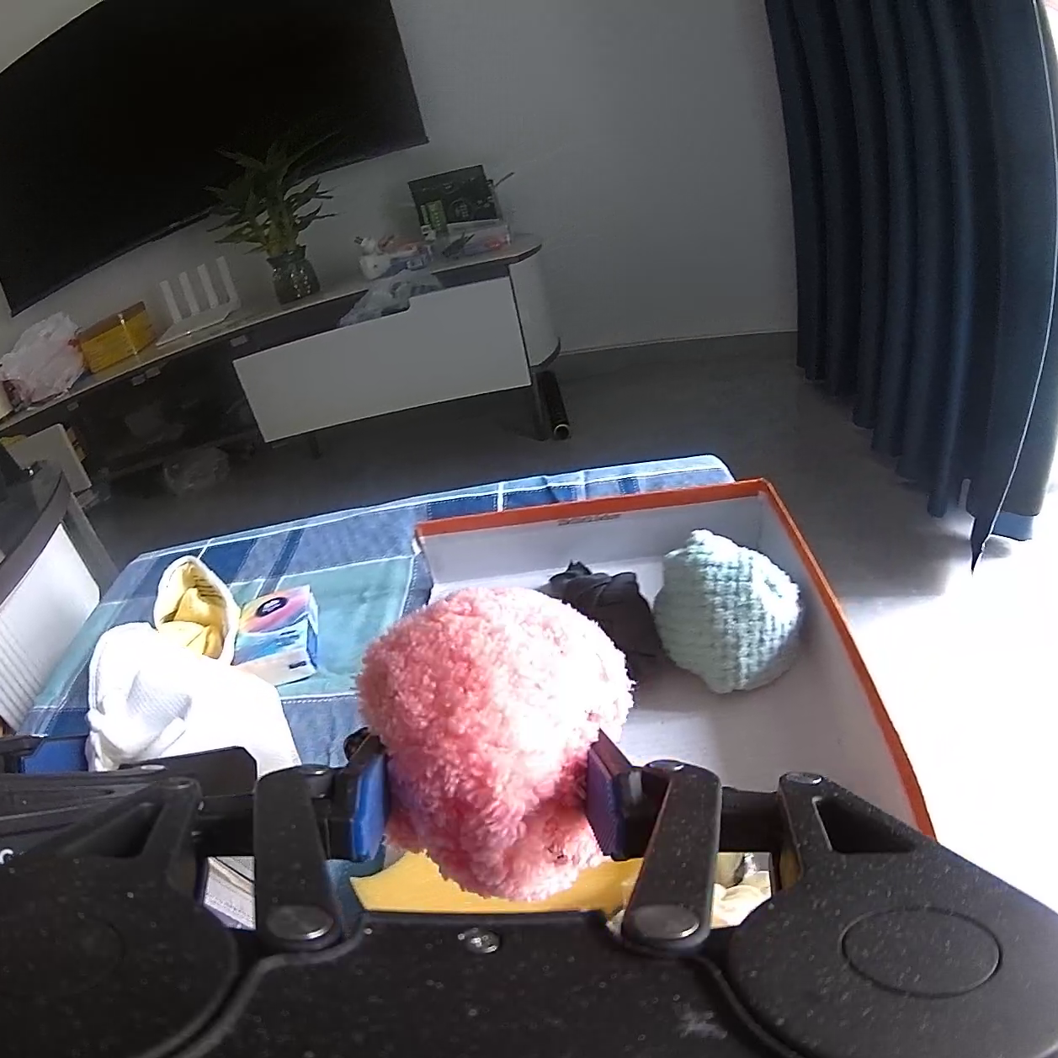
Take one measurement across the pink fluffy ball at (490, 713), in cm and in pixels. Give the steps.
Actual size ≈ 6.5 cm
Endpoints: (458, 886), (515, 587)
Size in the image = √((515 - 458)² + (886 - 587)²) = 304 px
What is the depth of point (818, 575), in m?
0.284
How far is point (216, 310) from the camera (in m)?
1.450
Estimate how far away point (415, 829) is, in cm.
11.5
